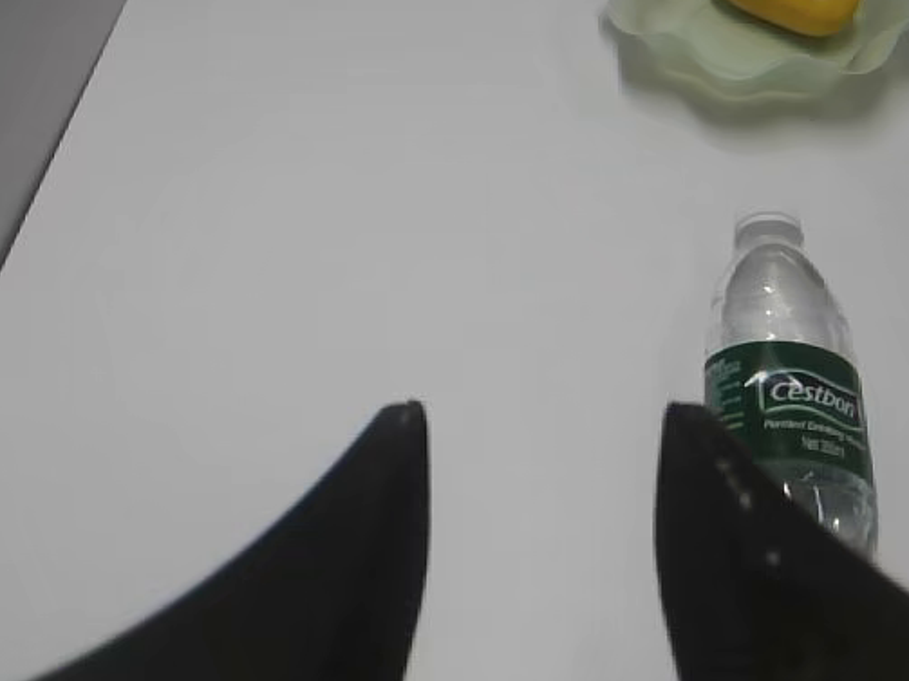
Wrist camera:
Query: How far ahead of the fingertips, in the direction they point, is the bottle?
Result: About 19.3 centimeters
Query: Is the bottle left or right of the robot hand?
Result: Right
